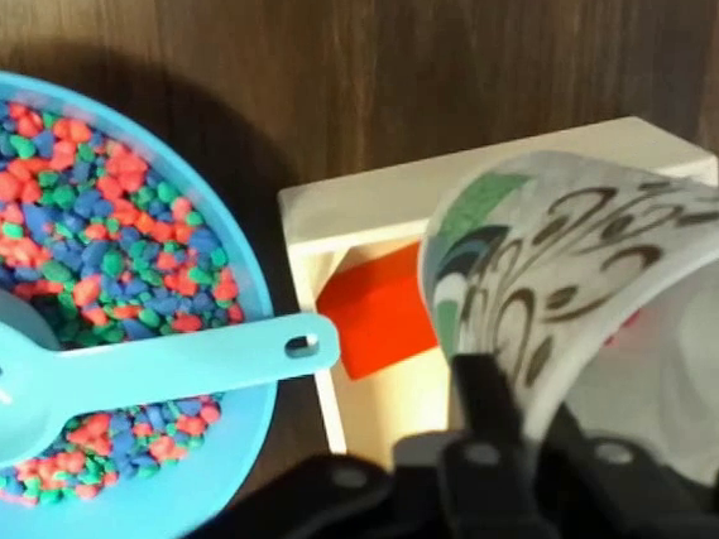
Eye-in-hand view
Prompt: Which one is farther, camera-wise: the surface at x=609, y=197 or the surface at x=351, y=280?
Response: The surface at x=351, y=280

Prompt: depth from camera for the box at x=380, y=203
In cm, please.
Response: About 30.0 cm

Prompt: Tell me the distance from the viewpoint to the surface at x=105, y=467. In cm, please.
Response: About 32.1 cm

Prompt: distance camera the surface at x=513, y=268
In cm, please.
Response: About 17.6 cm

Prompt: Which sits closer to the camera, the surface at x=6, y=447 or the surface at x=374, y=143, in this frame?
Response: The surface at x=6, y=447

